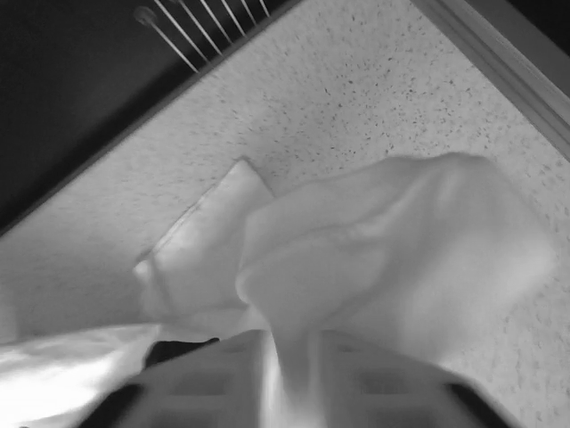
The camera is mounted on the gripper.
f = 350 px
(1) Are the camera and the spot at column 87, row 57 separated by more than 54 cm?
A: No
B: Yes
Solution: A
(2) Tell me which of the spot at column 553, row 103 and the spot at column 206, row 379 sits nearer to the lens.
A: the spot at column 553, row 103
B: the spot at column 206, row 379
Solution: B
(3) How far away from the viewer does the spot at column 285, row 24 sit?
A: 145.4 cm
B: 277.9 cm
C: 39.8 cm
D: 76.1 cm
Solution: C
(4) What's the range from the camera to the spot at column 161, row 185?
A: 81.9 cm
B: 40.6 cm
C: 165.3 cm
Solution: B
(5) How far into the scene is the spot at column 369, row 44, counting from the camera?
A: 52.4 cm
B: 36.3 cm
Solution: B
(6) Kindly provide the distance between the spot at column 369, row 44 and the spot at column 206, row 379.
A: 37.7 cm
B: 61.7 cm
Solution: A
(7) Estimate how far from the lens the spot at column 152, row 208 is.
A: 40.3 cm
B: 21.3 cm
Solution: A
